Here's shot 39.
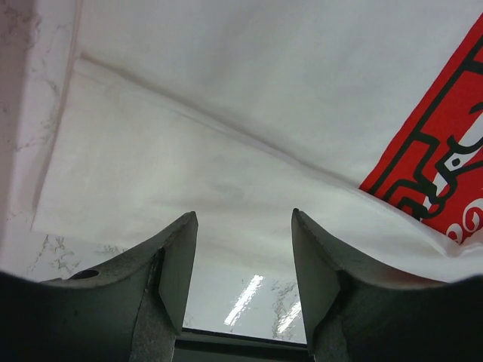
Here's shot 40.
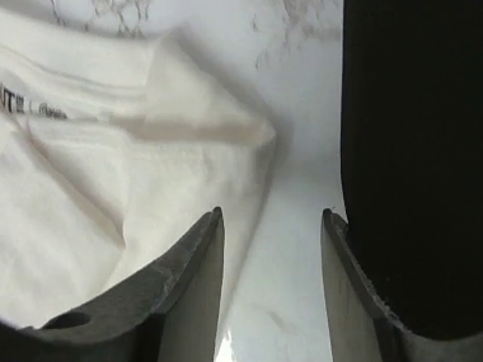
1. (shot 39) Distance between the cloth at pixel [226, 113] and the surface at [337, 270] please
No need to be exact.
142 mm
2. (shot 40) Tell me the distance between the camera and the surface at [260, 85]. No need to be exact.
About 164 mm.
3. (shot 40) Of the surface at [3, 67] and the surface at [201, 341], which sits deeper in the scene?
The surface at [3, 67], by depth.
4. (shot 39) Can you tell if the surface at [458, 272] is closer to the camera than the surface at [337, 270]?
No
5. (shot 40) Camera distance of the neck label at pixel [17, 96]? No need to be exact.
Roughly 236 mm from the viewpoint.
